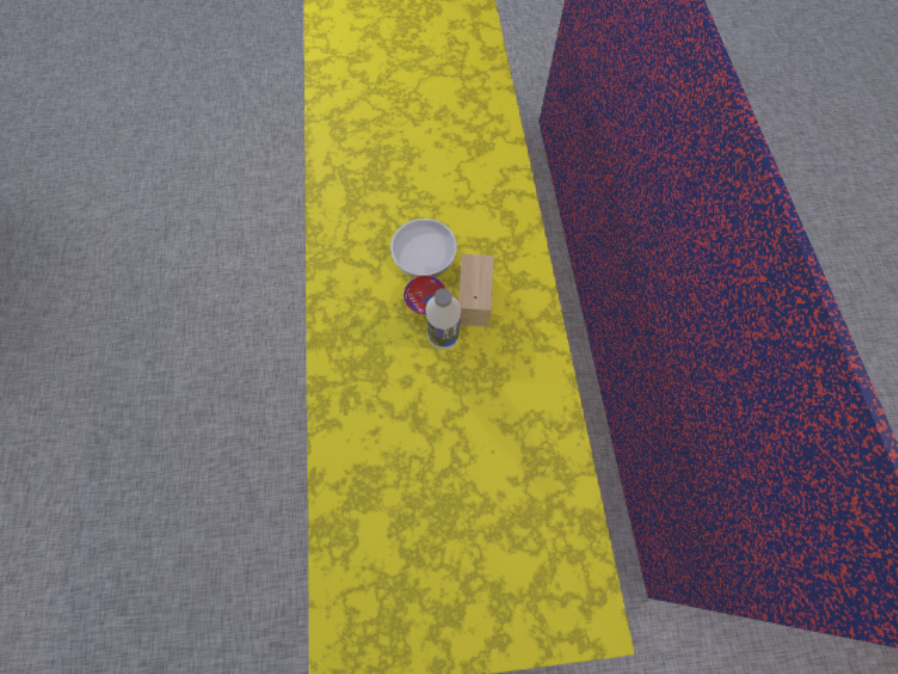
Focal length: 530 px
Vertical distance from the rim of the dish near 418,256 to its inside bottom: 20 millimetres
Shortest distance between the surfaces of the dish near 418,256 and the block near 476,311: 25 millimetres
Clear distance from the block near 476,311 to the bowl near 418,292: 25 millimetres
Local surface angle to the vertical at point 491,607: 90°
